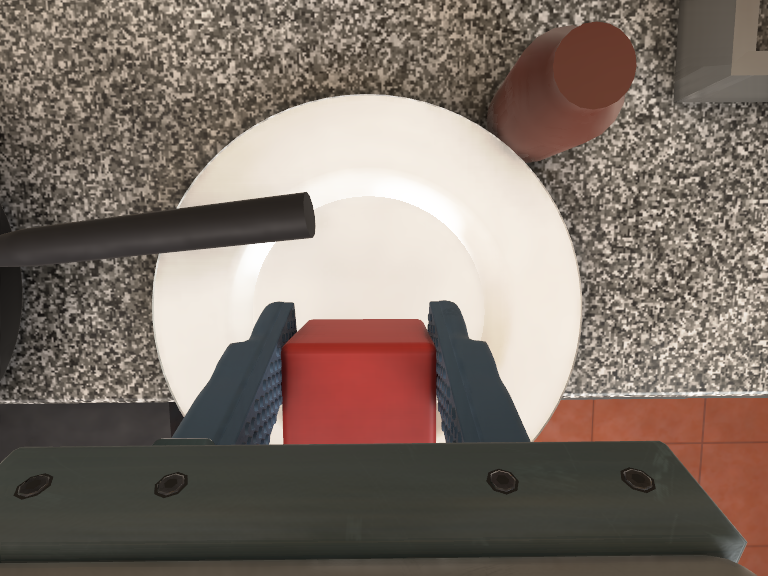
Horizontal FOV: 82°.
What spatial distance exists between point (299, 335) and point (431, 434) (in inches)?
2.07

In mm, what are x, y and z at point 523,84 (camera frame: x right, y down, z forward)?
(66, -96, 208)

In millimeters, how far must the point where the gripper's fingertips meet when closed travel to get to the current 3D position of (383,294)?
117

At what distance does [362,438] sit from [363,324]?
1.74 inches

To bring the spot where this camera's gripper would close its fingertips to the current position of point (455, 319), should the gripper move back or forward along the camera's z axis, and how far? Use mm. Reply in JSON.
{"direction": "back", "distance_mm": 19}

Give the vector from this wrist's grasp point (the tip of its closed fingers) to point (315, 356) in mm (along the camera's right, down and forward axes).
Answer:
(-13, 7, -30)

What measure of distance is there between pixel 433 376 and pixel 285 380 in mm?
45

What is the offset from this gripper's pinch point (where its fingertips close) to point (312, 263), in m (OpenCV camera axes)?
(-0.037, -0.029, 0.113)

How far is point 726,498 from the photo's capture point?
1286mm

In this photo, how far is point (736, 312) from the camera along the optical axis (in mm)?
288

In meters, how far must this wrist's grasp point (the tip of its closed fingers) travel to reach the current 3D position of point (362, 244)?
0.120

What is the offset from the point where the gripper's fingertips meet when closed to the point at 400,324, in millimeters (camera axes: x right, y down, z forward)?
(14, 0, 2)

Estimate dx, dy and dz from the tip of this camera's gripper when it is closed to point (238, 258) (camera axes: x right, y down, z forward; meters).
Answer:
(-0.080, -0.032, 0.104)

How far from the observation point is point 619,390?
0.960 ft

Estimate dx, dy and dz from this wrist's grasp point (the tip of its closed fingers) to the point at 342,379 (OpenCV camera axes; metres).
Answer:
(-0.005, 0.014, -0.030)

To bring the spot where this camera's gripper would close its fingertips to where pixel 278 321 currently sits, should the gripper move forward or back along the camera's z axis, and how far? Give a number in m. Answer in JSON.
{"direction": "back", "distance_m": 0.019}

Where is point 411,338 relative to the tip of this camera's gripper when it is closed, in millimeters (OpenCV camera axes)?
(17, 2, -23)

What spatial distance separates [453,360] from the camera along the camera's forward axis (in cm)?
12.3

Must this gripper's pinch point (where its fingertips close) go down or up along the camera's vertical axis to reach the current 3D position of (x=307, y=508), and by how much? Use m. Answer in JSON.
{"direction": "down", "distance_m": 0.018}

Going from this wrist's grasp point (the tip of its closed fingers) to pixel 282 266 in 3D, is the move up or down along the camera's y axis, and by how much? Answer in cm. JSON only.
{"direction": "up", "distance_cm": 2.7}
